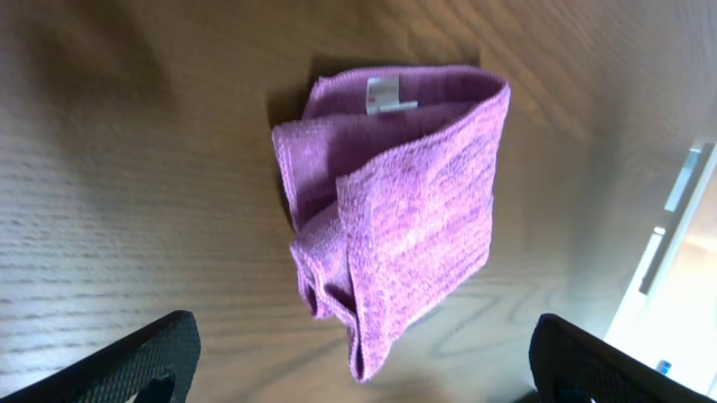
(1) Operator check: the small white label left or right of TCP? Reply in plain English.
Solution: Right, I think.
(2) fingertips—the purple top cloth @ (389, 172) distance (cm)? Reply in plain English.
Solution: Around 8.2 cm, I'd say.
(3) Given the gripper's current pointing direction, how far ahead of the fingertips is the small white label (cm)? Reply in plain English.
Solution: About 12.9 cm.
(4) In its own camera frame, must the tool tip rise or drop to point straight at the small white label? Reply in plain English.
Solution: Should be up.
